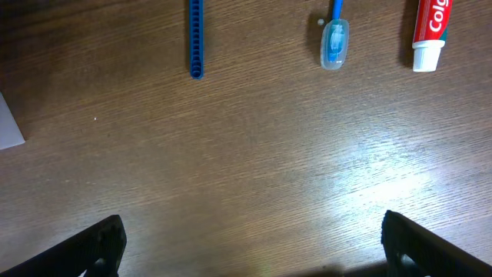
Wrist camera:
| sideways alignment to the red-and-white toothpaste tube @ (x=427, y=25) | Right 14.8 cm. |
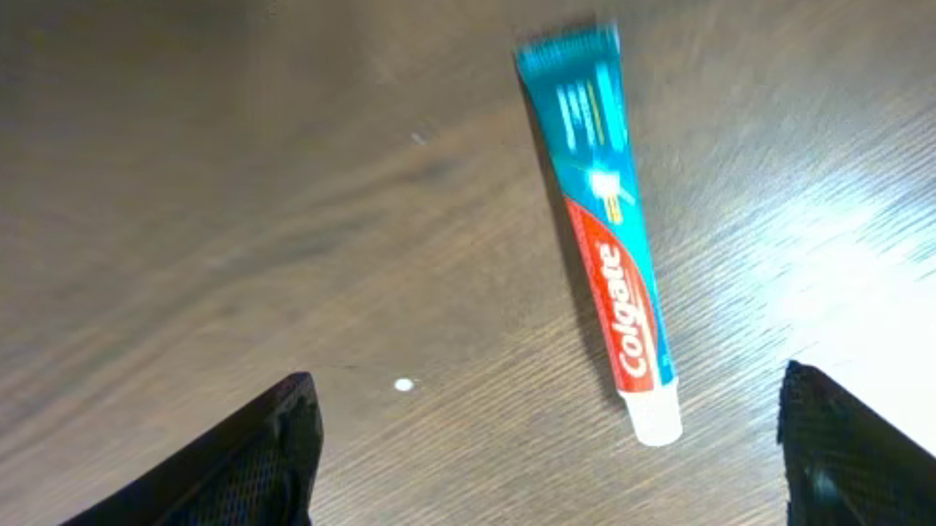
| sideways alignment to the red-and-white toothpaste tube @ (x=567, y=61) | Right 1.3 cm. |
